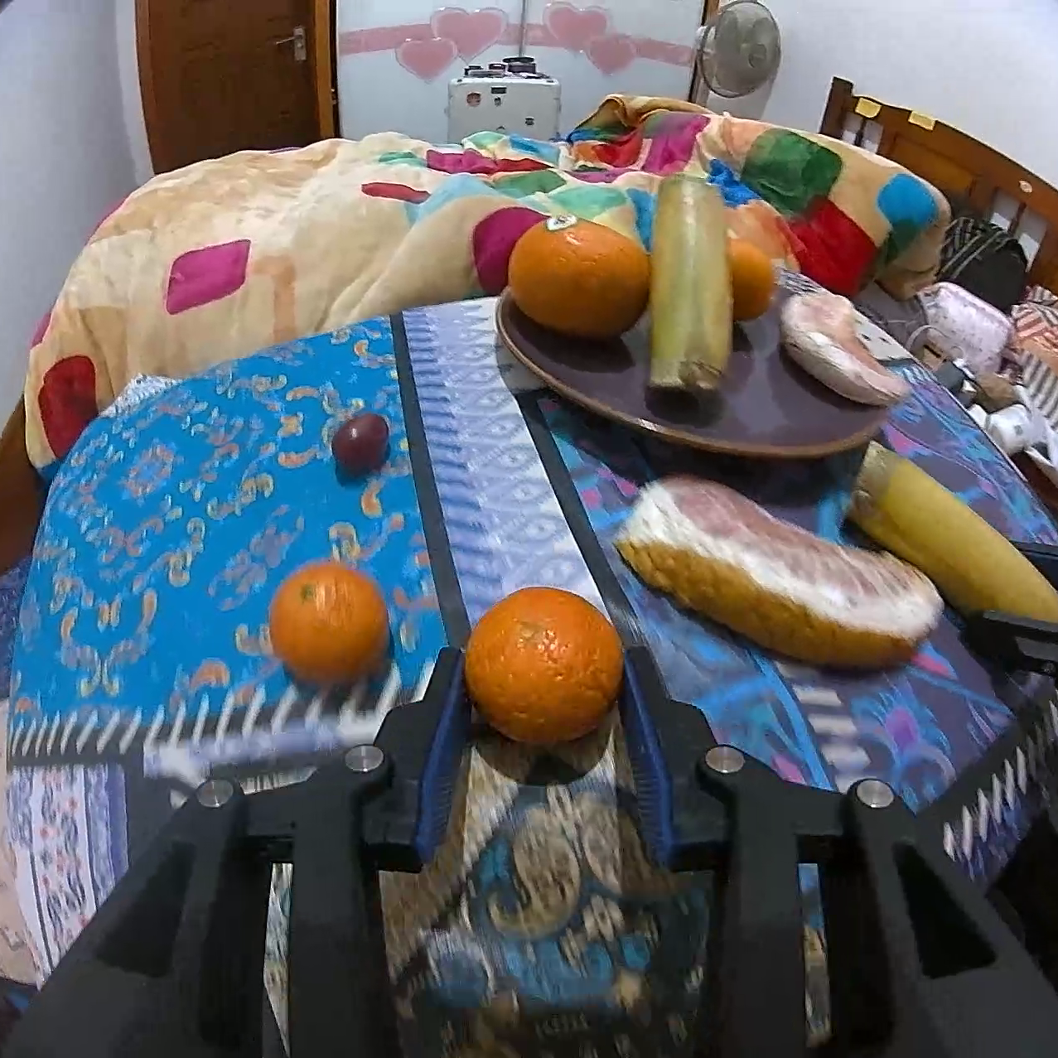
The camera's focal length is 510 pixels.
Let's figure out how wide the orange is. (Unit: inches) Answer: To grasp the orange, the gripper must open about 1.4 inches.
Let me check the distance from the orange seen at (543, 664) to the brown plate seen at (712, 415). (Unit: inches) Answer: As the crow flies, the orange to the brown plate is 5.5 inches.
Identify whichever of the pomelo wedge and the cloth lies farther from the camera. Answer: When the pomelo wedge and the cloth are compared by camera distance, the farther is the pomelo wedge.
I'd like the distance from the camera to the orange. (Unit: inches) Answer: The distance from the camera to the orange is 4.0 inches.
